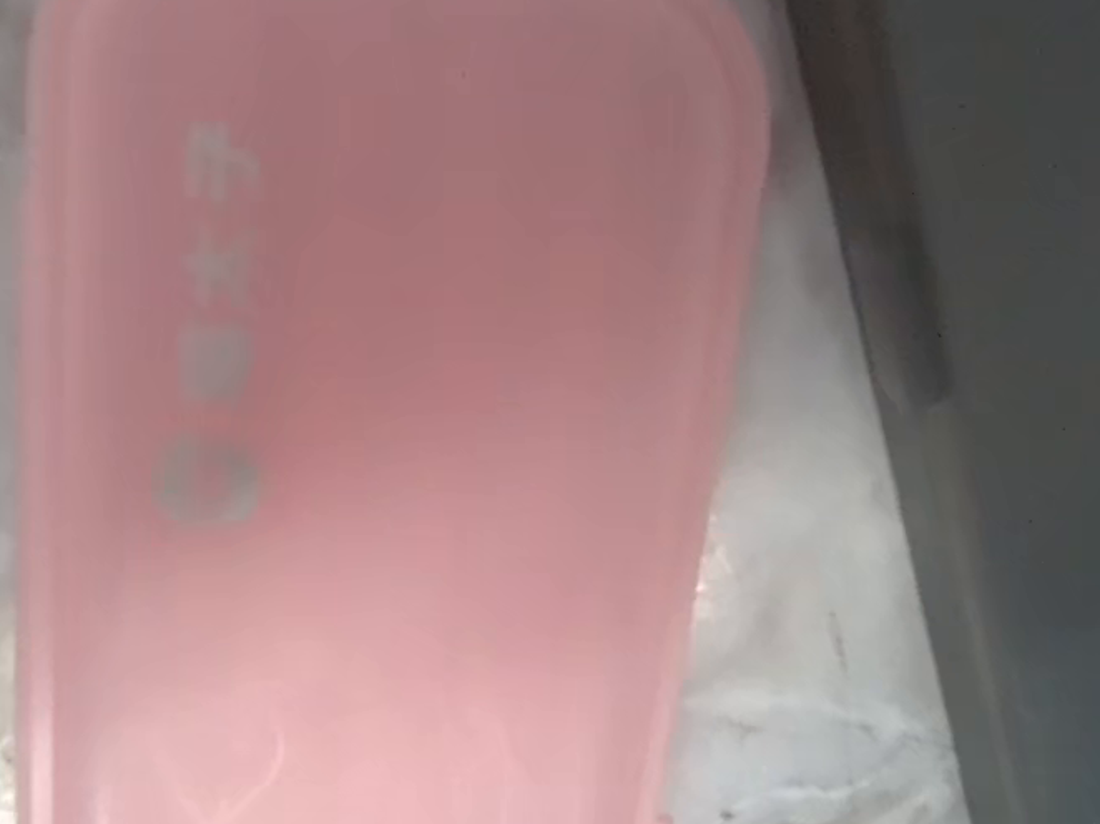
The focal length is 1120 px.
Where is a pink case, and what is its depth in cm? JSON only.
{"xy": [389, 103], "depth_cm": 11.3}
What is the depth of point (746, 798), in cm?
15.9
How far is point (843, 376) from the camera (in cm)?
14.3
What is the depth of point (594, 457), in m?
0.127
